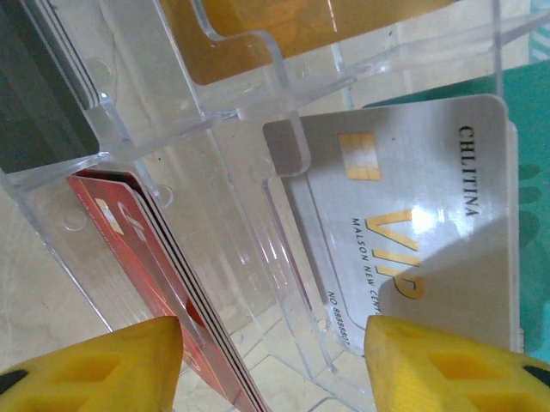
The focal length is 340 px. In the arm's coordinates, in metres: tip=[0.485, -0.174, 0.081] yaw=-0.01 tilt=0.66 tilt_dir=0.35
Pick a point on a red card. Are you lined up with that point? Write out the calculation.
Red card: at (123, 218)
Spot straight below the gripper: (191, 267)
Offset right in the image ≈ -0.030 m
Offset up in the image ≈ 0.034 m
Image right, in the arm's axes = (cos(yaw), sin(yaw)) = (cos(-0.01), sin(-0.01)) = (1.000, -0.010)
Image up, in the arm's axes = (-sin(yaw), cos(yaw)) = (0.010, 1.000)
Move = offset right * image right + offset up * image up = -0.030 * (1.000, -0.010) + 0.034 * (0.010, 1.000) = (-0.030, 0.034) m
Goal = tip + move = (0.485, -0.174) + (-0.030, 0.034) = (0.455, -0.140) m
Length of the move = sqrt((-0.030)^2 + 0.034^2) = 0.045 m
Lined up (within 0.02 m)? 0.045 >= 0.02, so no
